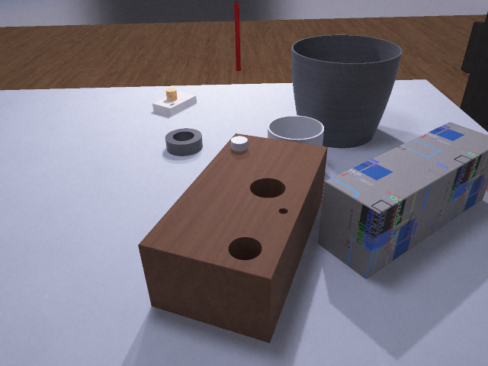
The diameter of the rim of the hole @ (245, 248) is 0.026 metres.
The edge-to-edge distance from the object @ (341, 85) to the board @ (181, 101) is 0.205 metres.
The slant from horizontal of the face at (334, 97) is 83 deg.
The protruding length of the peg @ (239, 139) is 0.009 metres.
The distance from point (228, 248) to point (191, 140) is 0.302 metres.
